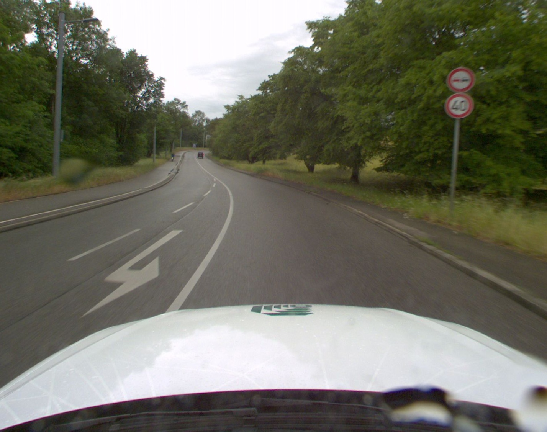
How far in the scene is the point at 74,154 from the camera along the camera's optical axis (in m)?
29.8

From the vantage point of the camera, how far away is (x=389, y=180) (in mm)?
28721

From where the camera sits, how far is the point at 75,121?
32.0 metres

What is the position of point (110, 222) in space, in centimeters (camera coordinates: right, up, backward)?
(-441, -14, -1028)

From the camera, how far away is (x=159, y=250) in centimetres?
691

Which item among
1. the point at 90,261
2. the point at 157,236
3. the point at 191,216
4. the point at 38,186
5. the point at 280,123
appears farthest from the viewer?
the point at 280,123

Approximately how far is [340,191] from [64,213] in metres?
11.7

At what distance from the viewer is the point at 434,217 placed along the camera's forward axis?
30.1ft

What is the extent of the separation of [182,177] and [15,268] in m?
30.3

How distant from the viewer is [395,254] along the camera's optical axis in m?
6.36

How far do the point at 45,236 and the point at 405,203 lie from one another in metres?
9.44

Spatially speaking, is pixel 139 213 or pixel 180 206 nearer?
pixel 139 213

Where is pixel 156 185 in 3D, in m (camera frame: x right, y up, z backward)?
(-7.38, 1.94, -23.69)

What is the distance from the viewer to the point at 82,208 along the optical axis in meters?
13.0

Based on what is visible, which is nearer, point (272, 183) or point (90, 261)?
point (90, 261)

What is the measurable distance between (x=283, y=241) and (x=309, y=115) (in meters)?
18.1

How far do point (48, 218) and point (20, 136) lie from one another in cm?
840

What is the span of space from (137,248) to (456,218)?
6696 mm

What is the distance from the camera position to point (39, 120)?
1995 cm

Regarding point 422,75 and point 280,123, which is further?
point 280,123

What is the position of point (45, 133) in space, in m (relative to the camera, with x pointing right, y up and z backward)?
(-12.76, 4.57, -20.52)

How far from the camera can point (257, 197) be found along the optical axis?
16.9m

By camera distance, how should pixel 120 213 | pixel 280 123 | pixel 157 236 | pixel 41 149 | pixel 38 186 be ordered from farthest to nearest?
pixel 280 123, pixel 41 149, pixel 38 186, pixel 120 213, pixel 157 236
